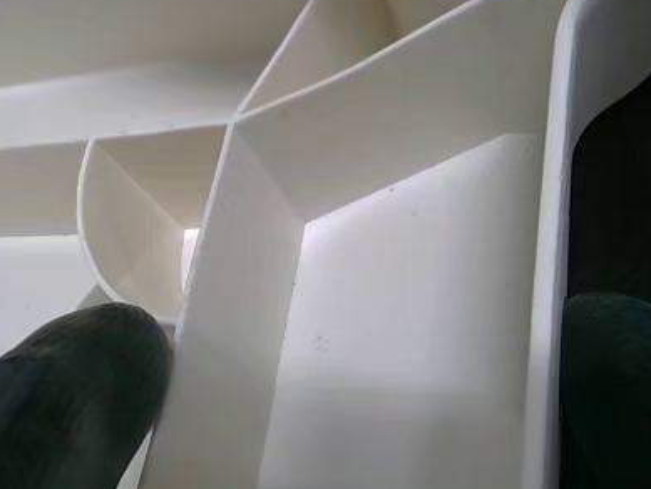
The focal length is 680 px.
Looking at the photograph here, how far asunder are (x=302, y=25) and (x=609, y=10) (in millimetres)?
61

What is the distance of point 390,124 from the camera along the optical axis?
12.9cm

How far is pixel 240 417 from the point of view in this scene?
11.6cm

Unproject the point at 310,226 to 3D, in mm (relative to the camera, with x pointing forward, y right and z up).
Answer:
(143, -3, 4)

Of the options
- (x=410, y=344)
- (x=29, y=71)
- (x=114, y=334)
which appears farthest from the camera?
(x=29, y=71)

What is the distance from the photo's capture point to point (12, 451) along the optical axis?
0.061m

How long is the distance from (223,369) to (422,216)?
1.91 inches

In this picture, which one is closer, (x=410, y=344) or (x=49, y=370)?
(x=49, y=370)

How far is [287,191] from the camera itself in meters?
0.138

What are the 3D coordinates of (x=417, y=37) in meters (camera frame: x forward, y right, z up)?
(0.116, 0.015, 0.034)

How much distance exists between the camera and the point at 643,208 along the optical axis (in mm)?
124

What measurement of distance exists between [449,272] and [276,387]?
1.52 inches

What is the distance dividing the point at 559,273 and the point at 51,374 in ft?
0.214

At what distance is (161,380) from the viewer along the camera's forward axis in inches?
3.91

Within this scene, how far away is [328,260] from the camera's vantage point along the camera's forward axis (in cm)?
13.7

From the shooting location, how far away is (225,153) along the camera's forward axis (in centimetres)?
12.6

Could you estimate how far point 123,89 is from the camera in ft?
0.618

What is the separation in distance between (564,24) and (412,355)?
0.058 m

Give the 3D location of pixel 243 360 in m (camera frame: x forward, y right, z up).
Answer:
(0.121, -0.015, -0.021)

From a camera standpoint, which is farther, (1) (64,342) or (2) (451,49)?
(2) (451,49)

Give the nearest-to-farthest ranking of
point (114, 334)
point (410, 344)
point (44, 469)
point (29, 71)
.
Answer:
point (44, 469), point (114, 334), point (410, 344), point (29, 71)

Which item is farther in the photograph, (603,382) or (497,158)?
(497,158)

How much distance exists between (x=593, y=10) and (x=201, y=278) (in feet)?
0.240
